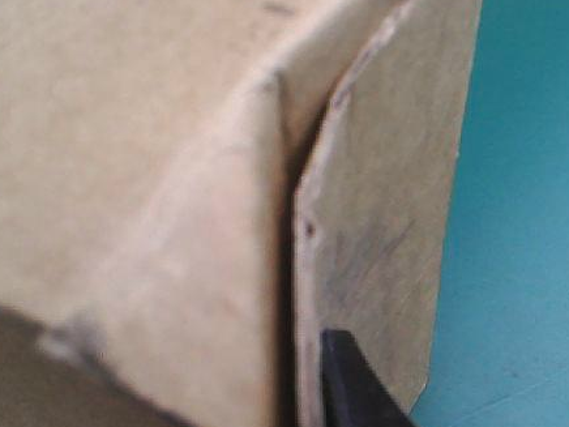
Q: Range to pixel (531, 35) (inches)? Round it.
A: 13 inches.
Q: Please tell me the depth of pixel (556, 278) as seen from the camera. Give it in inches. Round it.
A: 10 inches.
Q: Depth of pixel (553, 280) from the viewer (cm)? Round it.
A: 26 centimetres.
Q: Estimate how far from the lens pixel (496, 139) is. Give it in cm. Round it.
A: 29 centimetres.
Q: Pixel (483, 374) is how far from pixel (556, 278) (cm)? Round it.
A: 5 centimetres.
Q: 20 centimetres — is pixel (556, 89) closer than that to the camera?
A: No.
